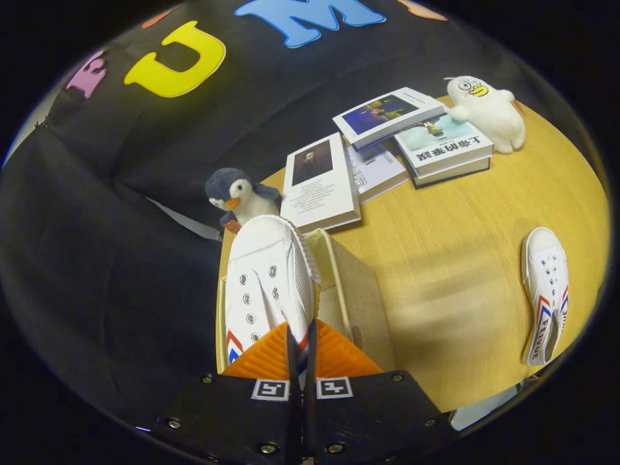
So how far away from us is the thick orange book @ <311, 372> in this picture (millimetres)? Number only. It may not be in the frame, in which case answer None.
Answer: None
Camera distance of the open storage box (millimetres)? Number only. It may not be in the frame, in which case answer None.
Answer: 198
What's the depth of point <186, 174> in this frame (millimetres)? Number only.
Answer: 723
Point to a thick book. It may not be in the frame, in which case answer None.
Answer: <443, 150>
